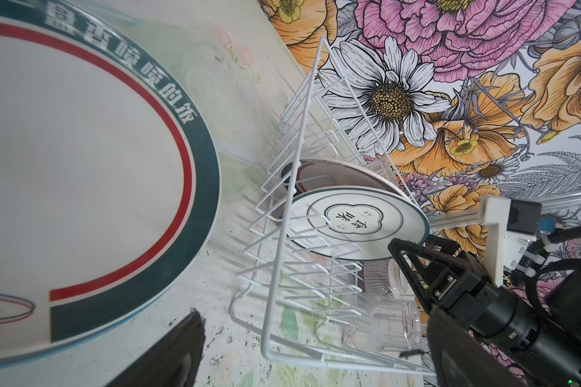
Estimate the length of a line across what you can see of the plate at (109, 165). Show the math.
True size ≈ 19.2 cm
Edge pixels: (110, 26), (110, 326)
Size in the image = 326 − 26 = 300 px
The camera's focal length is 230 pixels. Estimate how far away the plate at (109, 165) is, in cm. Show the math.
Distance from the camera = focal length × true size ÷ size in the image = 230 × 19.2 ÷ 300 = 14.7 cm
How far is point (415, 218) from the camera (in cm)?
25.3
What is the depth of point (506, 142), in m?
0.60
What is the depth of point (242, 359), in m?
0.23
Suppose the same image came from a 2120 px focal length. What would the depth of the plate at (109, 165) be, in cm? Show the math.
Distance from the camera = focal length × true size ÷ size in the image = 2120 × 19.2 ÷ 300 = 135.7 cm
